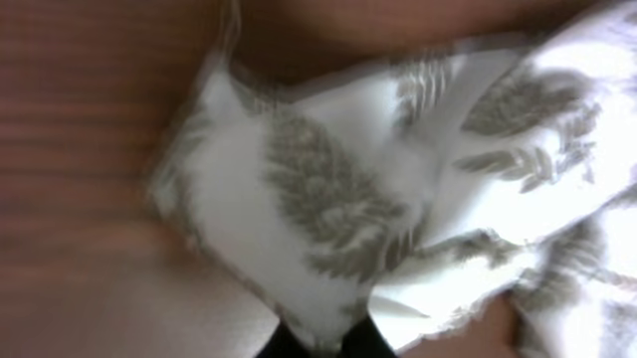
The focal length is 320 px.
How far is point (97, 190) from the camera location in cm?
12.9

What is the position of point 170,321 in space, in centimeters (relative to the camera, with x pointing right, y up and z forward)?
(-6.4, -6.1, 13.6)

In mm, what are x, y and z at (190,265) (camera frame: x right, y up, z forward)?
(-56, -37, 138)

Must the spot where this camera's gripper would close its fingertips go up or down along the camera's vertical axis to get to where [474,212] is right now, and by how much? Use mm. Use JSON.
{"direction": "up", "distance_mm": 22}

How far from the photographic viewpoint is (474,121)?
14.0 cm

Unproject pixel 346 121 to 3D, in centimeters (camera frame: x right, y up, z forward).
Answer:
(1.1, 2.5, 14.1)

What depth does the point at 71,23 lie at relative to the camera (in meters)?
0.13

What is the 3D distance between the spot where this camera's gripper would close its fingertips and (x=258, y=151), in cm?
6.0

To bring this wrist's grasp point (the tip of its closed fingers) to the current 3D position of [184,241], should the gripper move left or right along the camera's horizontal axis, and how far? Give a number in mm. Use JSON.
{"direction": "left", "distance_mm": 57}

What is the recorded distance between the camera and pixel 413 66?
15.4 cm

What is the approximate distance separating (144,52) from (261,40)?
1.91 inches

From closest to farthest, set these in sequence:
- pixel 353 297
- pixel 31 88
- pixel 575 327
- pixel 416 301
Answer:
pixel 353 297, pixel 416 301, pixel 31 88, pixel 575 327

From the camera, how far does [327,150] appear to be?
0.13 m

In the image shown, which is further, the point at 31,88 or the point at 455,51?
the point at 455,51

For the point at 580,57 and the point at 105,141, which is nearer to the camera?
the point at 105,141

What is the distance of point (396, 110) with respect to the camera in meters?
0.15

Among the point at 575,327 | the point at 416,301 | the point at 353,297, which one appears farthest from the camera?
the point at 575,327

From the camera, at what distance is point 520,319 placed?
175mm

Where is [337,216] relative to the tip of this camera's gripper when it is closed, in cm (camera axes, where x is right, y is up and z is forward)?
(0.7, 2.0, 2.6)

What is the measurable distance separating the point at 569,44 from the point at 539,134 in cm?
7.5

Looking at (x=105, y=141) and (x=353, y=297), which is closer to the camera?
(x=353, y=297)

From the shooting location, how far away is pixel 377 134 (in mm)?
142

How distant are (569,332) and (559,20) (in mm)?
167

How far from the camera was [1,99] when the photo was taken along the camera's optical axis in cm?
12.1

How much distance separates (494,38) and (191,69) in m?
0.15

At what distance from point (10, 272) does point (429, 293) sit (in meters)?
0.15

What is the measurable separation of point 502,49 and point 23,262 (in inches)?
9.01
